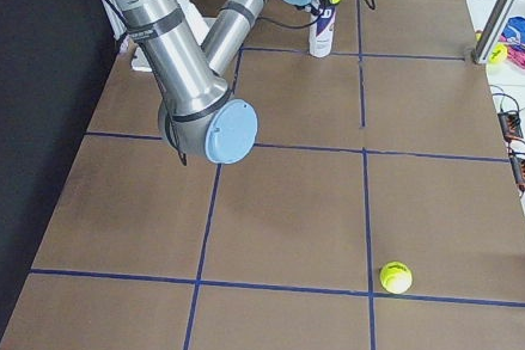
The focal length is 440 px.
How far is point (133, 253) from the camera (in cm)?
106.1
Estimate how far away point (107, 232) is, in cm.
109.3
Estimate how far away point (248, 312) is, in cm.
98.1
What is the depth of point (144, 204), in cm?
113.8
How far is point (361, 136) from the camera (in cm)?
126.6
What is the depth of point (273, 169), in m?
1.200
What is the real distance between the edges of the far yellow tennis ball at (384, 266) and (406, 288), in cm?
6.8
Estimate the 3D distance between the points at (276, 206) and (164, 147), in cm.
37.2
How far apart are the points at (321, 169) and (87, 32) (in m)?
0.890
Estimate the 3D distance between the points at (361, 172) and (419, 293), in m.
0.343
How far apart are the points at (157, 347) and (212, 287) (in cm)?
16.7
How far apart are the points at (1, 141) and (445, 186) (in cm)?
110.3
